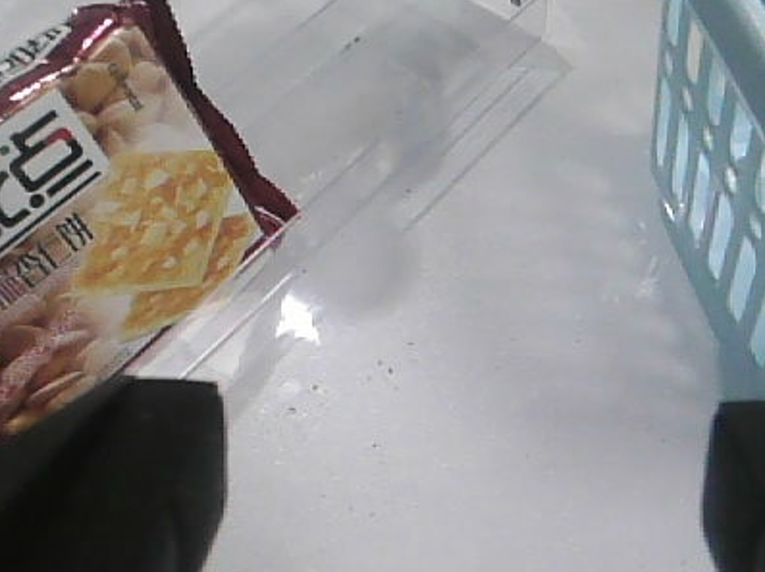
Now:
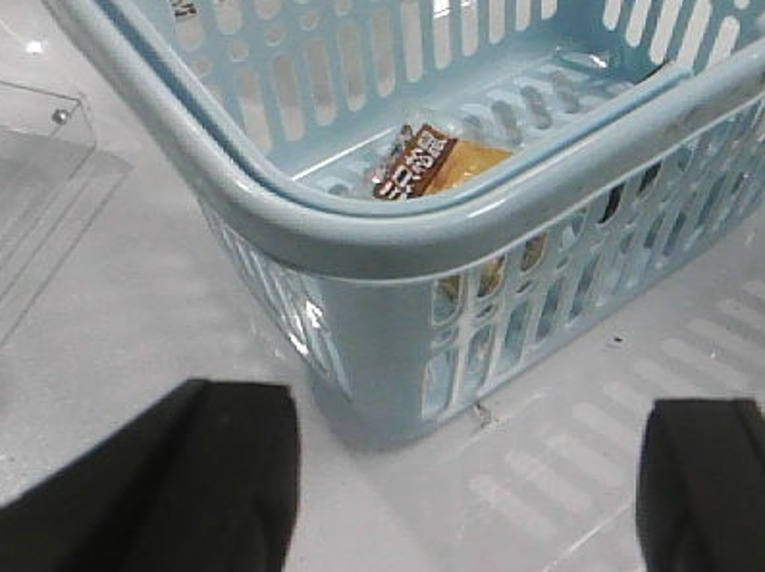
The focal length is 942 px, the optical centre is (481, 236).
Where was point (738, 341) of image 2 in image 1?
out of view
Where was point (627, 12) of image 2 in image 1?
out of view
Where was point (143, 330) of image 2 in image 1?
[554, 248]
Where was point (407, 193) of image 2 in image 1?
out of view
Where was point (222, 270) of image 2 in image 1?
[645, 208]
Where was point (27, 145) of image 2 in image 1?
[475, 20]
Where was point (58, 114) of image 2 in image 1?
out of view
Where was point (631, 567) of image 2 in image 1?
out of view
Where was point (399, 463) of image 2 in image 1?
out of view
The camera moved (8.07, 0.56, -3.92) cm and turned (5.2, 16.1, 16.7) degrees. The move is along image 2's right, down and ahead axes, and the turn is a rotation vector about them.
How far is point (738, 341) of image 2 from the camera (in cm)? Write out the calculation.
Same point in image 1: out of view, so can't triangulate
Depth ≈ 44.8 cm
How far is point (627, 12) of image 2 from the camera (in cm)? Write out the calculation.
Same point in image 1: out of view, so can't triangulate
Depth ≈ 52.9 cm
